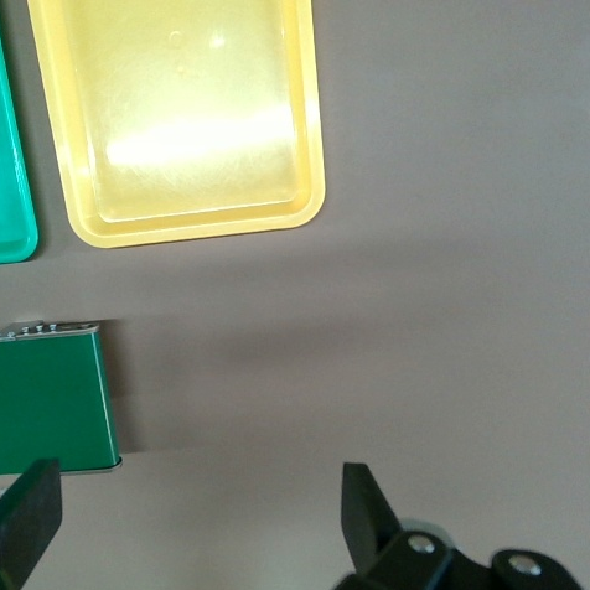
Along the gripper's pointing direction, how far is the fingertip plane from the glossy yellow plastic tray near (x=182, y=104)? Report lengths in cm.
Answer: 35.6cm
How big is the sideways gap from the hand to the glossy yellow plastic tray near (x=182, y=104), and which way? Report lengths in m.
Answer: 0.042m left
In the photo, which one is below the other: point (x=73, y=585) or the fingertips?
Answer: point (x=73, y=585)
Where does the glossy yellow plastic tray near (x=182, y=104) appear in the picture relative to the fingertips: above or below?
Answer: above
